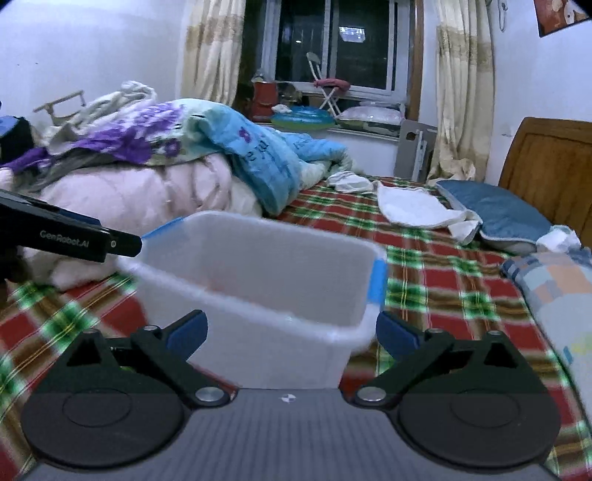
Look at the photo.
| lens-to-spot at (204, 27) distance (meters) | 1.7 |
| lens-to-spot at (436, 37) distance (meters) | 1.4 |
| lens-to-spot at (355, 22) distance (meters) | 2.0 |
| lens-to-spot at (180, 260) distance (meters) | 0.4 |
